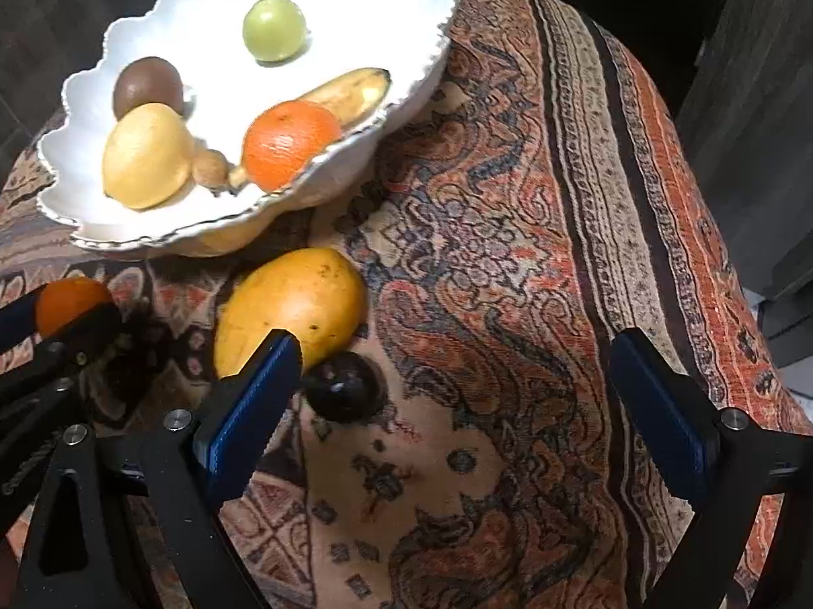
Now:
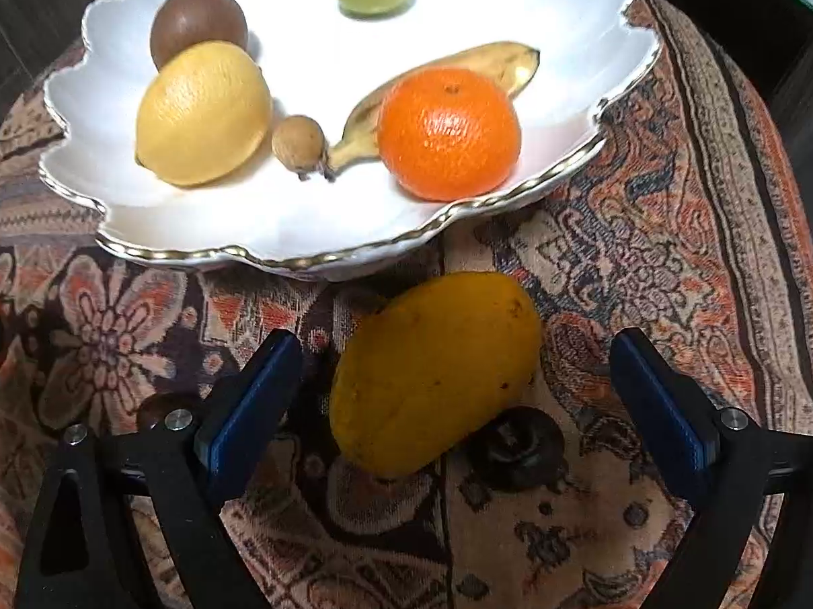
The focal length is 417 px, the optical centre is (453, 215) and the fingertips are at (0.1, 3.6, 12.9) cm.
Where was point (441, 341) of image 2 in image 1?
[269, 295]
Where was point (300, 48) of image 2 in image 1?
[224, 95]
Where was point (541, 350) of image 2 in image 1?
[376, 312]
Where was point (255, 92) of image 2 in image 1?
[175, 137]
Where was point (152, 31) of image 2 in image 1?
[113, 95]
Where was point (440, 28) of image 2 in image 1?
[327, 63]
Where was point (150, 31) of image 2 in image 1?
[112, 95]
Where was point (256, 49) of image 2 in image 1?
[193, 100]
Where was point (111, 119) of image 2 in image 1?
[87, 165]
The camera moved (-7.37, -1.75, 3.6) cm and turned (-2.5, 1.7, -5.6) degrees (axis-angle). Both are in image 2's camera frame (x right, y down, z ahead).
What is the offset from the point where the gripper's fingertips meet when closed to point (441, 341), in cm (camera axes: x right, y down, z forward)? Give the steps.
Match in image 1: (269, 295)
Lens distortion: too large to triangulate
Estimated depth ~ 11.0 cm
Right of the camera = (x - centre x) * depth / focal length = (441 - 453) * 11.0 / 417 = -0.3 cm
Down from the camera = (y - centre y) * depth / focal length = (341 - 215) * 11.0 / 417 = 3.3 cm
Offset = (right, down, depth) - fingertips = (-0.3, 3.3, 11.0) - (0.1, 3.6, 12.9) = (-0.4, -0.3, -1.9) cm
Between the fingers? yes
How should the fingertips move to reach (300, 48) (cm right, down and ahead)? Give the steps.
Match in image 1: (224, 95)
Lens distortion: too large to triangulate
Estimated depth ~ 20.7 cm
Right of the camera ~ -8.5 cm
Down from the camera ~ -9.3 cm
Offset = (right, down, depth) - fingertips = (-8.5, -9.3, 20.7) - (0.1, 3.6, 12.9) = (-8.6, -12.9, 7.8) cm
Between the fingers? no
